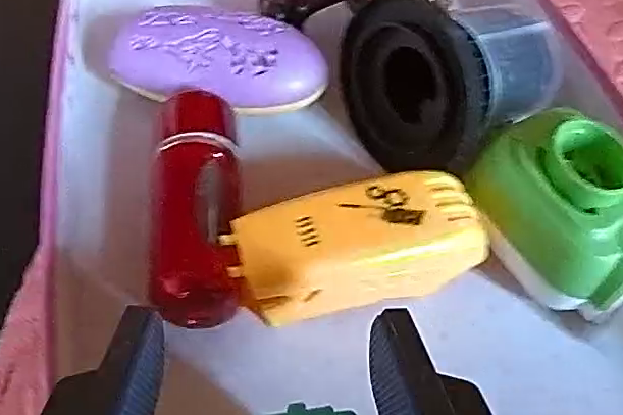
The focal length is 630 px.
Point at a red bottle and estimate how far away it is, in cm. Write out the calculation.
Location: (197, 152)
Endpoints: (153, 208), (238, 209)
Span in pixels = sqrt((238 - 153)^2 + (209 - 208)^2) = 85 px
Actual span: about 2.3 cm
Depth = focal length * actual span / span in pixels = 630 * 2.3 / 85 = 17.0 cm
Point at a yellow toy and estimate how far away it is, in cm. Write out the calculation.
Location: (378, 240)
Endpoints: (343, 184), (368, 303)
Span in pixels = sqrt((368 - 343)^2 + (303 - 184)^2) = 122 px
Actual span: about 3.2 cm
Depth = focal length * actual span / span in pixels = 630 * 3.2 / 122 = 16.5 cm
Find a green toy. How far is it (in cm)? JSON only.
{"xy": [571, 208], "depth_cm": 15.4}
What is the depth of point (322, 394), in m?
0.155
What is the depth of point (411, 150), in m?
0.190
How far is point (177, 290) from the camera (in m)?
0.152
